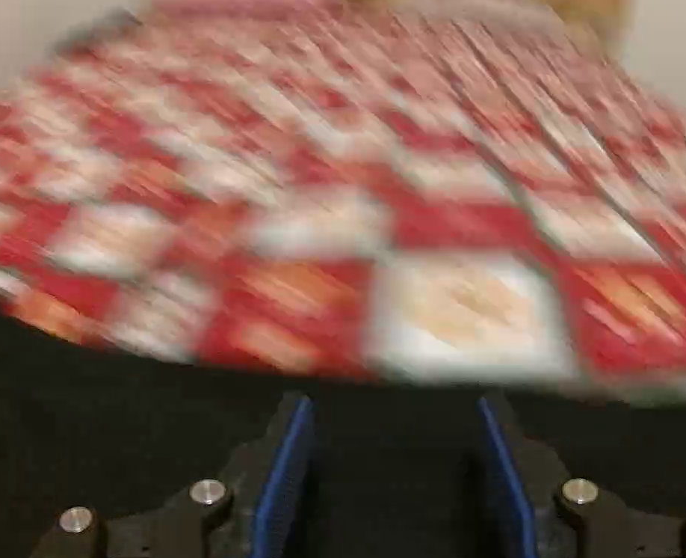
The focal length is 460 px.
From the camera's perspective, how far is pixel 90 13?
115.7cm

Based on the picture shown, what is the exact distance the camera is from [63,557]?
5.4 cm

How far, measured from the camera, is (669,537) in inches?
2.16

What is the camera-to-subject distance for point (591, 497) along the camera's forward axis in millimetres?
65

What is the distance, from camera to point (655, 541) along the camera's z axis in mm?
55

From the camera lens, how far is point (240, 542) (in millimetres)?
64

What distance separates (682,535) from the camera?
2.13 inches

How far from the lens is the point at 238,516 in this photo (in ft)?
0.23
